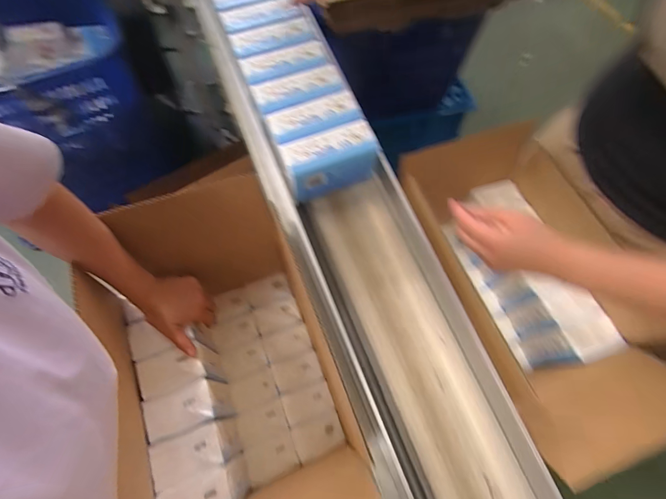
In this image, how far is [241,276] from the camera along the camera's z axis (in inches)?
25.55

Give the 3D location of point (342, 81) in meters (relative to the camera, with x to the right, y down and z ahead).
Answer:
(0.015, -0.265, 0.523)

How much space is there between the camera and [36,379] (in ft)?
0.662

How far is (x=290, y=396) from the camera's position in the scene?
0.594 meters

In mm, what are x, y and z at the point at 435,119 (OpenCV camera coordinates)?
(325, -412, 1055)

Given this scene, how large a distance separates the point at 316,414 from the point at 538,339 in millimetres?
431

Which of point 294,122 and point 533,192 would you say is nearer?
point 294,122

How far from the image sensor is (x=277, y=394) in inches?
23.51

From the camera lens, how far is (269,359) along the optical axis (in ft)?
2.022

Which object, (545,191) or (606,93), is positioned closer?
(606,93)

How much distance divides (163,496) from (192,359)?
16.1 cm

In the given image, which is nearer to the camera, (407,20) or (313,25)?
(313,25)

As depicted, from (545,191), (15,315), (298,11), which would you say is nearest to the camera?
(15,315)

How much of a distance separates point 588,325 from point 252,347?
58.4 cm

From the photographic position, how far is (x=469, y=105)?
1056 millimetres

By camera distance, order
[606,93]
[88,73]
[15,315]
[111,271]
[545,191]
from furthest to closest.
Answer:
[88,73] > [545,191] > [606,93] > [111,271] > [15,315]

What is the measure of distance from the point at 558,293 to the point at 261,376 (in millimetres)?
545

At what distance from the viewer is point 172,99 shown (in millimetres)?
1561

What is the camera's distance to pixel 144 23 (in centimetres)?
129.5

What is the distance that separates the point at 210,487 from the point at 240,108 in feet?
1.875

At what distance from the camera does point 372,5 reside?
2.063 feet

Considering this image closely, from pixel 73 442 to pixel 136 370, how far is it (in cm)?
28.6

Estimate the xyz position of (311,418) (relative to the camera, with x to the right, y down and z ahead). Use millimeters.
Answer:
(-38, 296, 581)
